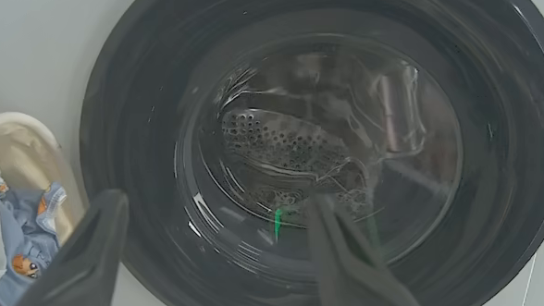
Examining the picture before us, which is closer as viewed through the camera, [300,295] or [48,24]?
[48,24]

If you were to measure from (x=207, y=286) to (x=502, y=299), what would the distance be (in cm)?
35.7

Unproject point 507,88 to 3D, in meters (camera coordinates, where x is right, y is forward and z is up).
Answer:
(0.214, 0.435, 0.059)

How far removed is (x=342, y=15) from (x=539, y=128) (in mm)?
211

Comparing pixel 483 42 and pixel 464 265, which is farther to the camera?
pixel 464 265

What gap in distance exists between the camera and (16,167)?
1.592 ft

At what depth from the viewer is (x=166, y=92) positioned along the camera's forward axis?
0.452 m

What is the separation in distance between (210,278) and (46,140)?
252 mm

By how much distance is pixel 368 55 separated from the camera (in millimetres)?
463

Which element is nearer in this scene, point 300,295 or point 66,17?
point 66,17

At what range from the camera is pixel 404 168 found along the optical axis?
0.525 metres

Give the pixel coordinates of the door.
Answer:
(325,128)

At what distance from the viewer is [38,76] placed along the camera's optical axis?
0.468 meters

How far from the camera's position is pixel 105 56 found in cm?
42.2

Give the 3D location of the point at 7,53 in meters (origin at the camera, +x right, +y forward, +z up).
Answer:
(-0.281, 0.458, 0.106)

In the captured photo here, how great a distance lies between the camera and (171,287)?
549 mm

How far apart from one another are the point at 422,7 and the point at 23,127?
0.395m

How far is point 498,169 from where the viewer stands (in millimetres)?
479
